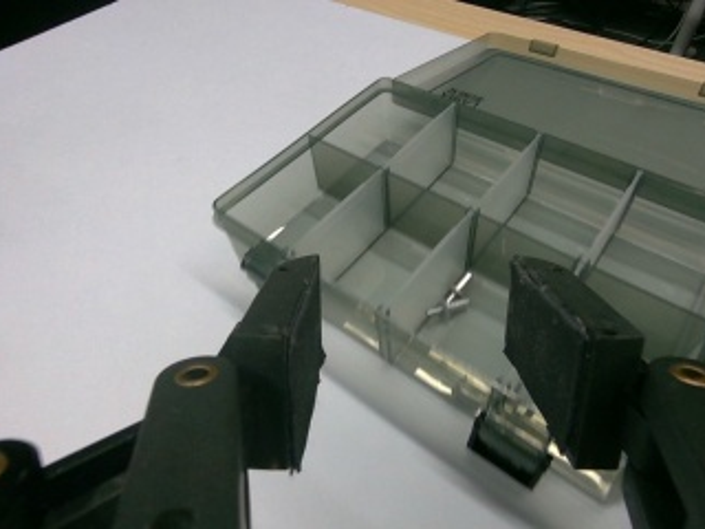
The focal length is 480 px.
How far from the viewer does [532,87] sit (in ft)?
1.012

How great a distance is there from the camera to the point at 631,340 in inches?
2.65

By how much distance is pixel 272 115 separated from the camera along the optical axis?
33.1cm

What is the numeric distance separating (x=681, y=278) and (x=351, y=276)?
15.4 cm

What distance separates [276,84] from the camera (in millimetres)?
355

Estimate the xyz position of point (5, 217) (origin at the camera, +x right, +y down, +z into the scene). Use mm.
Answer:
(-203, -28, 290)

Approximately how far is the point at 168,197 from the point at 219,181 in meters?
0.030

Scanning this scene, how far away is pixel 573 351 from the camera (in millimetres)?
72

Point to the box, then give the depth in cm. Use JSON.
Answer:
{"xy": [527, 208], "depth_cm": 25.1}

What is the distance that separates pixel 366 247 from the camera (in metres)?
0.243

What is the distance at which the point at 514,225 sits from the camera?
243 mm

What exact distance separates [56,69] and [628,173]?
430 mm

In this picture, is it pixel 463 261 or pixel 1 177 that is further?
pixel 1 177

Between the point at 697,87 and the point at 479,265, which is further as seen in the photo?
the point at 697,87

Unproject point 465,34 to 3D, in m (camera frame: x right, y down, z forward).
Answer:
(0.093, -0.187, 0.383)

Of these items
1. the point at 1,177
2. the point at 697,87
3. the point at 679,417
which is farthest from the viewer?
the point at 1,177

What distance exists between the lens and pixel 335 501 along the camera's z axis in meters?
0.172

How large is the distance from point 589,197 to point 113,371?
0.241 m
